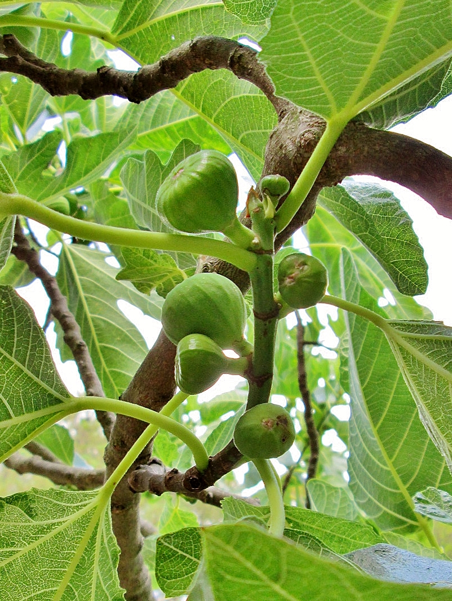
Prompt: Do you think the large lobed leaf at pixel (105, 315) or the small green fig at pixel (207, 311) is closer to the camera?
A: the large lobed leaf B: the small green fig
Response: B

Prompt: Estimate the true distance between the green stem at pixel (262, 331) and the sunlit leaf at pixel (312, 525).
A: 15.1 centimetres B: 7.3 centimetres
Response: A

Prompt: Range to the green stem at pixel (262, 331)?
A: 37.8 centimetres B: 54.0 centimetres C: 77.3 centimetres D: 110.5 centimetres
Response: A

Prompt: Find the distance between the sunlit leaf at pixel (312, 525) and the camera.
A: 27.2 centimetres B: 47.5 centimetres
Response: B

